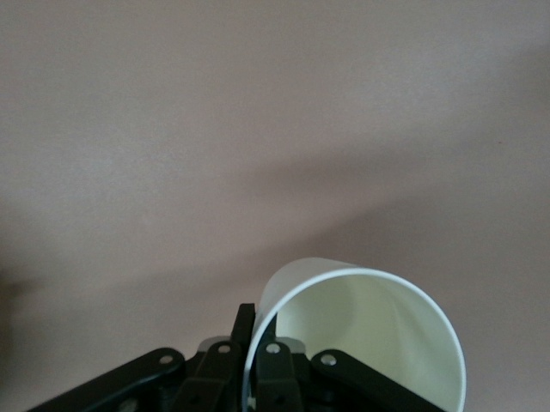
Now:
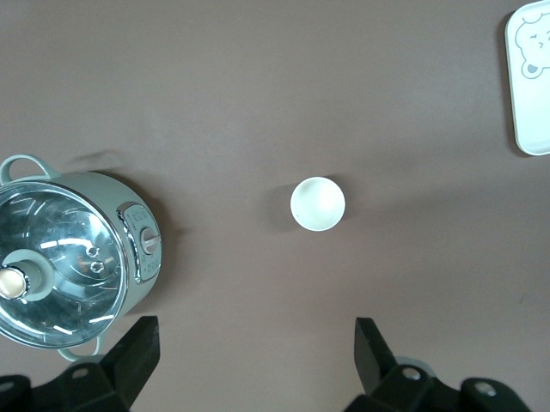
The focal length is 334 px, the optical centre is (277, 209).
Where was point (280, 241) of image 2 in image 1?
[217, 290]
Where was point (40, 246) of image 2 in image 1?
out of view
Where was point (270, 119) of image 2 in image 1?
[182, 62]
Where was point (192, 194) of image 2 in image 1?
[34, 213]
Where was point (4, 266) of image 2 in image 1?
out of view
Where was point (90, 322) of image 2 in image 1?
out of view
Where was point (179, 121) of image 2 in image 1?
out of view
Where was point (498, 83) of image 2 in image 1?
out of view
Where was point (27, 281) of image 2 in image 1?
out of view
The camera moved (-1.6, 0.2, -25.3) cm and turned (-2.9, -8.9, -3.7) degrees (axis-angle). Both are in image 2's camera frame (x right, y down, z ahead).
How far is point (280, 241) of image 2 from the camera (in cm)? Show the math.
In image 1: (217, 290)
Lens distortion: small
Corrected for the turn = (217, 290) rotated by (2.9, 8.9, 3.7) degrees = (265, 269)
Disparity in y = 269 - 241 = 28 px
Pixels from centre = 269 - 209 = 60 px
Depth = (focal length * move down - pixels from centre * move ahead) / disparity = (334 * 0.2 - 60 * (-25.3)) / 28 = (66.8 - (-1518)) / 28 = 1584.8 / 28 = 56.6 cm
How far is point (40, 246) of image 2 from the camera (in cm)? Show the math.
In image 1: out of view, so can't triangulate
Depth by eye ≈ 52.2 cm
